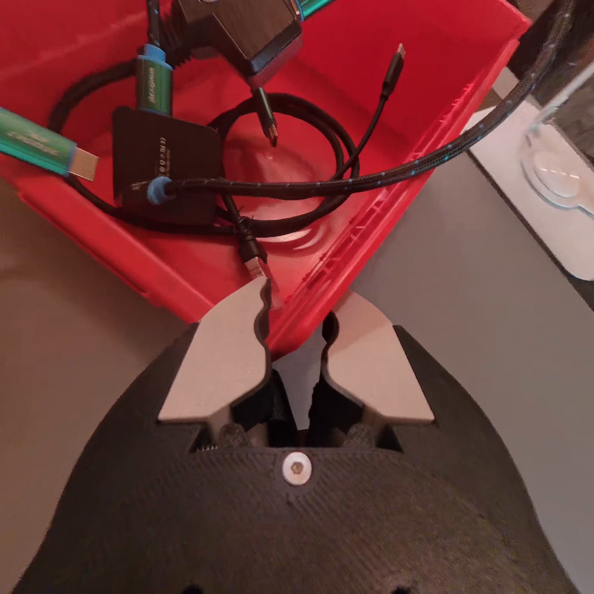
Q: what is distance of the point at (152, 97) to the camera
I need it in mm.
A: 149 mm
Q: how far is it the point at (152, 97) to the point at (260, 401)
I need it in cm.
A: 18.5 cm
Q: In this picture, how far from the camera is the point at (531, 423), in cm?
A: 19.9 cm
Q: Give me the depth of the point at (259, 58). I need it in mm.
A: 137 mm
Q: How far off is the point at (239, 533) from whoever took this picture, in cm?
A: 4.2 cm
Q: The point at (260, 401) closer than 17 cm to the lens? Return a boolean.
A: true
